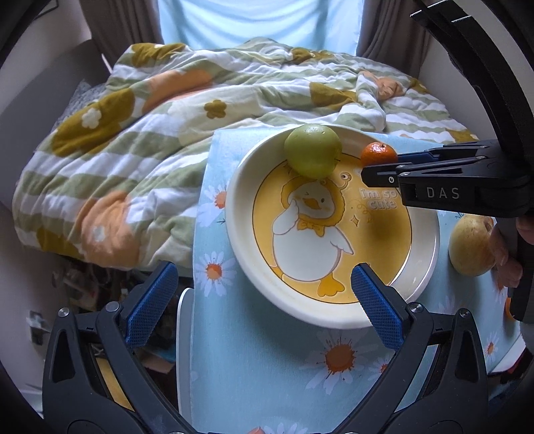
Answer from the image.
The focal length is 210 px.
[request] Is the green apple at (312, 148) to the right of the white plate at (414, 273) or to the left of it, in the image? Answer in JSON.
[reply] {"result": "left"}
[request] How do I get the white plate at (414, 273) to the location of the orange at (377, 153)? Answer in camera directions: left/right, up/down, forward/back. Report lengths in cm. Positive means right and up and forward. Answer in JSON.
[reply] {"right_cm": -2.9, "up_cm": 10.5, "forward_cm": 2.4}
[request] Does the green apple measure narrower than 10 cm? Answer in JSON.
[reply] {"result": true}
[request] Tell me if the green apple is up or down from the white plate at (414, 273) in this photo. Answer in JSON.
[reply] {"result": "up"}
